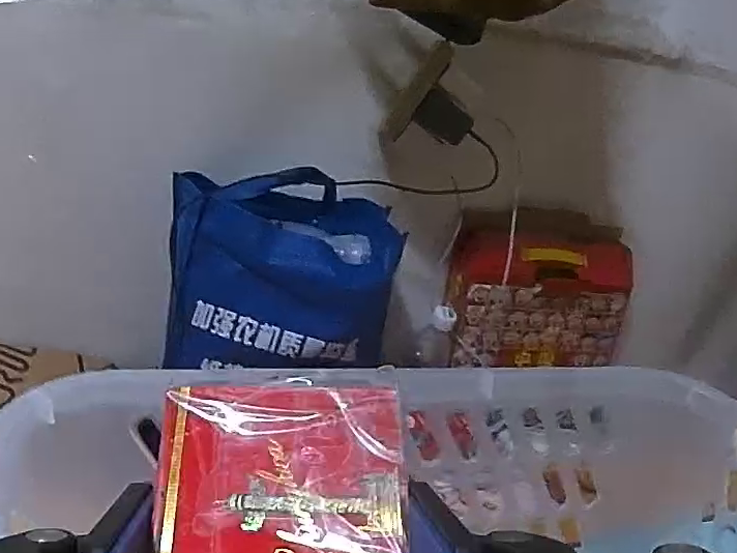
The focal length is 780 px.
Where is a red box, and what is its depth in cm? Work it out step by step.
Position in the image: (282, 515)
Opposite edges: (153, 518), (403, 525)
Apparent size = √((403 − 153)² + (525 − 518)²) = 250 px
Actual size ≈ 4.4 cm
Distance = focal length × actual size / apparent size = 780 × 4.4 / 250 = 13.7 cm
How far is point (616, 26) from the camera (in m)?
0.893
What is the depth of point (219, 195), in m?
0.861
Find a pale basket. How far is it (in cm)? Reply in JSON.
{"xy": [640, 394], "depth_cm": 29.4}
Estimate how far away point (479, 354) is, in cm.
102.4
